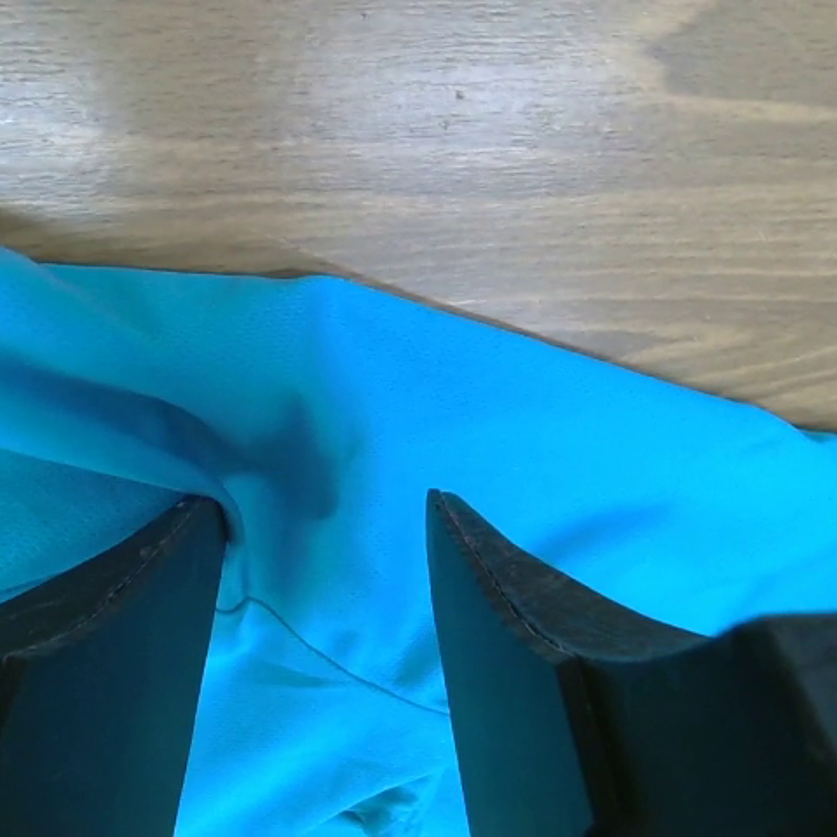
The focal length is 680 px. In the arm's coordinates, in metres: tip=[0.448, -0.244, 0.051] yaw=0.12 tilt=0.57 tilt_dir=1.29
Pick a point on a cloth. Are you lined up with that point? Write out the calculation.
Cloth: pixel (0, 410)
Where the gripper would land: (310, 470)
Error right in the image ~ -0.061 m
Error up in the image ~ 0.027 m
Image right, in the arm's axes = (cos(yaw), sin(yaw)) = (cos(0.12), sin(0.12)) = (0.993, 0.120)
Image up, in the arm's axes = (-sin(yaw), cos(yaw)) = (-0.120, 0.993)
Move = error right * image right + error up * image up = -0.061 * (0.993, 0.120) + 0.027 * (-0.120, 0.993) = (-0.064, 0.019) m
Goal = tip + move = (0.448, -0.244) + (-0.064, 0.019) = (0.384, -0.225) m
Length of the move = sqrt((-0.064)**2 + 0.019**2) = 0.067 m
Lined up (within 0.02 m)? 0.067 >= 0.02, so no
